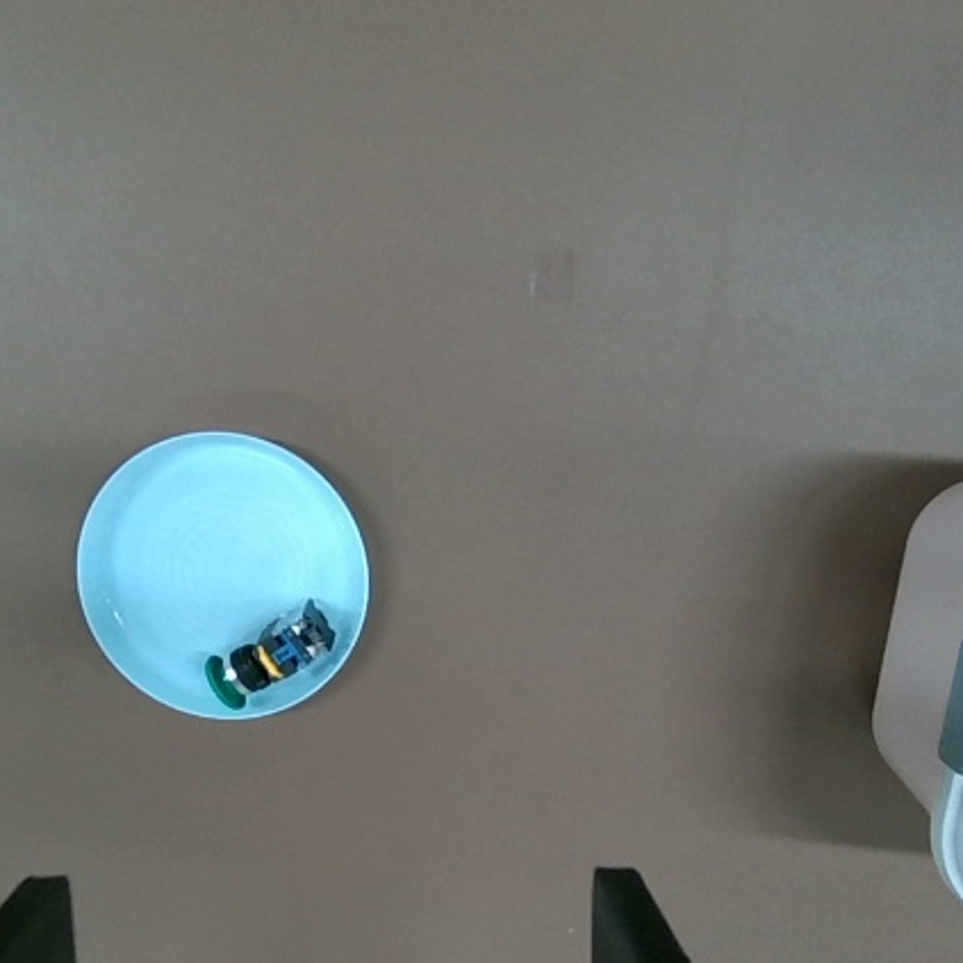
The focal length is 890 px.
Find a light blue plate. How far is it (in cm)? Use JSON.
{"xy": [217, 529], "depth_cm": 55.9}
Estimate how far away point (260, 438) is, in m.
0.547
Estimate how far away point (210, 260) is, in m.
0.526
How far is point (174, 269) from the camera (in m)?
0.529
